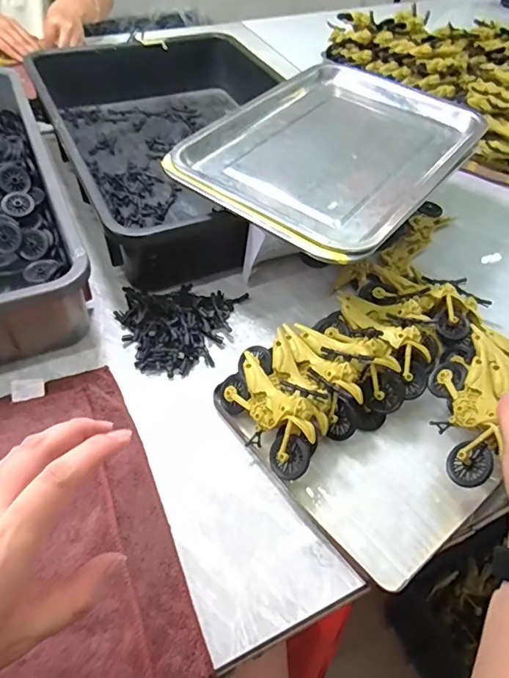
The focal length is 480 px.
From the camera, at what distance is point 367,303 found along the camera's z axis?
0.512m

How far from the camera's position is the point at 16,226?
0.574 metres

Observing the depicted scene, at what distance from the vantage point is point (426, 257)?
64.0 centimetres

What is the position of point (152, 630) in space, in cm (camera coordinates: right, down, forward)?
(-7.3, 21.0, 34.4)

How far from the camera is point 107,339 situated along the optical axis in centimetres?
52.0

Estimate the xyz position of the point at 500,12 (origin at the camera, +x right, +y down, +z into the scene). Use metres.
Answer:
(0.691, -0.920, 1.345)

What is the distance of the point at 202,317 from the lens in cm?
52.3

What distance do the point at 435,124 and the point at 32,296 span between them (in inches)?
21.60

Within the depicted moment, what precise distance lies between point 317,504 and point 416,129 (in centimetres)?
49.6

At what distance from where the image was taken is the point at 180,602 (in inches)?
14.10

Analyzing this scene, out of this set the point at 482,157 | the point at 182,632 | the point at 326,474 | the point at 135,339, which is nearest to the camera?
the point at 182,632

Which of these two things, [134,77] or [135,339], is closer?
[135,339]

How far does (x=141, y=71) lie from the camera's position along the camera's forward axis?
2.753ft

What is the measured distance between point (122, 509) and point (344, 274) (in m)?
0.369

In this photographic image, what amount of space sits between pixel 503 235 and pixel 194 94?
604 millimetres

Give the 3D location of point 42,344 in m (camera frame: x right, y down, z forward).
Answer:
(-0.221, 0.006, 0.501)

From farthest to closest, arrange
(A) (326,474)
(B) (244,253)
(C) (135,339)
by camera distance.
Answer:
1. (B) (244,253)
2. (C) (135,339)
3. (A) (326,474)

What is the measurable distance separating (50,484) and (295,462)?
0.769ft

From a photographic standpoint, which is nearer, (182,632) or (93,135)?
(182,632)

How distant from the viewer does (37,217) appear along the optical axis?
587 mm

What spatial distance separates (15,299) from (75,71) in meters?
0.555

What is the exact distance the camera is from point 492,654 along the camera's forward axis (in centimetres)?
31.4

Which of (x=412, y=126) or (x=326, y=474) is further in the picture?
(x=412, y=126)
